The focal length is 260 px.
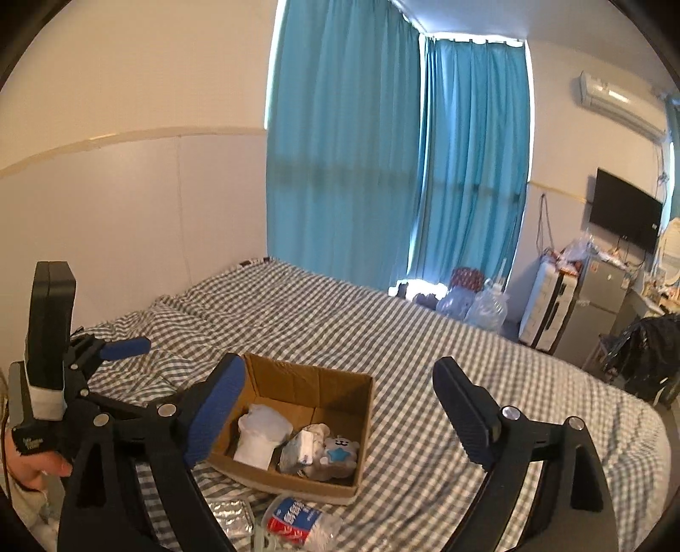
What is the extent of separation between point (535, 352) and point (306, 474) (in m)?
0.521

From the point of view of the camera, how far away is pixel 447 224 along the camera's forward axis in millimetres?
1991

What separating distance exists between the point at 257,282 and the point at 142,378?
437 millimetres

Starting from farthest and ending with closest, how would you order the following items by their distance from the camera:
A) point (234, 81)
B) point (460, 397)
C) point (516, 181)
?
point (516, 181) → point (234, 81) → point (460, 397)

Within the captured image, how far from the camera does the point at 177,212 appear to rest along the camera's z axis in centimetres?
60.1

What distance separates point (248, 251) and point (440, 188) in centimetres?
168.4

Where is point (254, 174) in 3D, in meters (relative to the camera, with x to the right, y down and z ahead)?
(-0.278, -0.359, 0.768)

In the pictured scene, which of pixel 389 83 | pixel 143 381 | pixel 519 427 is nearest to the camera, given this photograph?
pixel 519 427

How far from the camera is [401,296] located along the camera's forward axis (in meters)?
2.104

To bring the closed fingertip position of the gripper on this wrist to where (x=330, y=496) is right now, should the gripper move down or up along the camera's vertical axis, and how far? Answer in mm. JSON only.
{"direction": "down", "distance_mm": 196}

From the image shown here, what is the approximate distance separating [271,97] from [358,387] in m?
0.931

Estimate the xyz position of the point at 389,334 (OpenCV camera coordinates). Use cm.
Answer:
(10.6, 10.7, 55.3)

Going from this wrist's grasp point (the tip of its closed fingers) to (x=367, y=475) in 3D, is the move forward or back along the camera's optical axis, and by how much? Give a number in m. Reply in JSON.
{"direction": "forward", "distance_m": 0.164}

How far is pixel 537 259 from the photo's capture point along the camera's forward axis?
1530 mm

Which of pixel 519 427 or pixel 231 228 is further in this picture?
pixel 231 228

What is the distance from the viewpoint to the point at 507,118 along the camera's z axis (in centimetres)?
138.4

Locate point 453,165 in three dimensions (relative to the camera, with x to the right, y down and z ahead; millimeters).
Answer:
(905, -947, 1788)

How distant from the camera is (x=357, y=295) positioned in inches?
27.87

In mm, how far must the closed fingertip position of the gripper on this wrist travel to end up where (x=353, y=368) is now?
373

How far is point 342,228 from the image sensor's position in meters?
1.343

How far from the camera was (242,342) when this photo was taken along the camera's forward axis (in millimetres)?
527

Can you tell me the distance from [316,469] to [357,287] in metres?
0.533

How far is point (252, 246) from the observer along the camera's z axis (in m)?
0.854

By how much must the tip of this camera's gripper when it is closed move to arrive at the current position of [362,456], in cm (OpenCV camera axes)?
(2.4, 15.0, 11.1)

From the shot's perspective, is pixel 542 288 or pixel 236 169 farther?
pixel 542 288

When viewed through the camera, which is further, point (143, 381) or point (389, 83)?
point (389, 83)

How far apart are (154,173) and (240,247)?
0.379 meters
